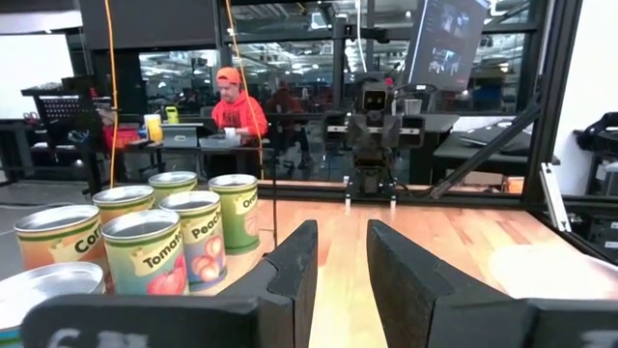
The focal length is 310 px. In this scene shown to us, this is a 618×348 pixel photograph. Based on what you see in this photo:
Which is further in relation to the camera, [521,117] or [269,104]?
[269,104]

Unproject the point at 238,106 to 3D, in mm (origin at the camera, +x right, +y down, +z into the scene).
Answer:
(-638, -609, 2702)

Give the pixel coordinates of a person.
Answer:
(235,104)

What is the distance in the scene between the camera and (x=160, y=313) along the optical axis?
0.117 ft

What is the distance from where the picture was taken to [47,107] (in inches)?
84.61

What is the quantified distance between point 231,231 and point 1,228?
3451mm

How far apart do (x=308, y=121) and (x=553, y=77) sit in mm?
3168

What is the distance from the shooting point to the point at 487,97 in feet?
11.595

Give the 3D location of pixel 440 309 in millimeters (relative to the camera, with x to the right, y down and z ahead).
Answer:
(23, 24, 56)

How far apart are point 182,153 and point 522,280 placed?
2.037m

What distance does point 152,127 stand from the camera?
2211 millimetres

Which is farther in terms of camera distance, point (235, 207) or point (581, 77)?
point (581, 77)

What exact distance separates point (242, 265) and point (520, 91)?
405.2 cm

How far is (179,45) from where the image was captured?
3556mm

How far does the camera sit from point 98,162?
2543mm

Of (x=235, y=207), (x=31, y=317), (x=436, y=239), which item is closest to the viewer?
(x=31, y=317)

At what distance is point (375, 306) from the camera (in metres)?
0.396

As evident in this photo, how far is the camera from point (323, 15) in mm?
3546
